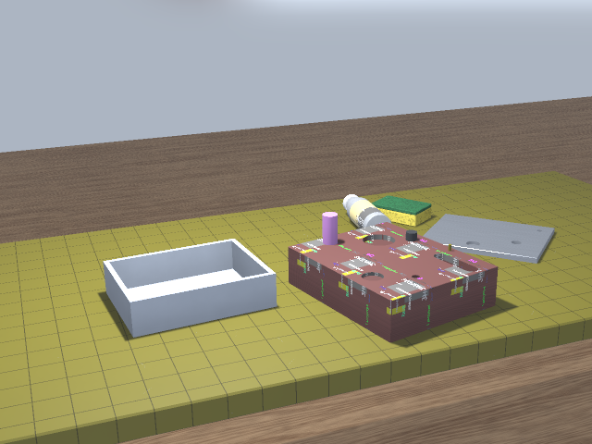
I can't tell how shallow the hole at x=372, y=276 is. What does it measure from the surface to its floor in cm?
0.5 centimeters
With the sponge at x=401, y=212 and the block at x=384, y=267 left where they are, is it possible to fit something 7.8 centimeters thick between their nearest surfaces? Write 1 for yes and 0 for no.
1
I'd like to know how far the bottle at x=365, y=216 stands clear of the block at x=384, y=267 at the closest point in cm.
6.3 centimeters
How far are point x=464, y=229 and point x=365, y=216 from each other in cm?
16.0 centimeters
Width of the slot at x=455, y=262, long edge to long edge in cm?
1.8 centimeters
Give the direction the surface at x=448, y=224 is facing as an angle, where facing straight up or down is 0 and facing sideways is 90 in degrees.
0°
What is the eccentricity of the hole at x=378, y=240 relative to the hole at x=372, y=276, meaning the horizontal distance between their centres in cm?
12.8 centimeters
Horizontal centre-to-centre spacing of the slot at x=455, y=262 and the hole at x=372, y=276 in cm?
11.6 centimeters
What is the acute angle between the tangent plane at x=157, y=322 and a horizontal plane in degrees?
90°
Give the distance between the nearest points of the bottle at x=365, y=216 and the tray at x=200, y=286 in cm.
21.8 centimeters
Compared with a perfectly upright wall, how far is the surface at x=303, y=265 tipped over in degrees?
0°
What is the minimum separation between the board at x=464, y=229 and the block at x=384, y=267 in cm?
6.7 centimeters
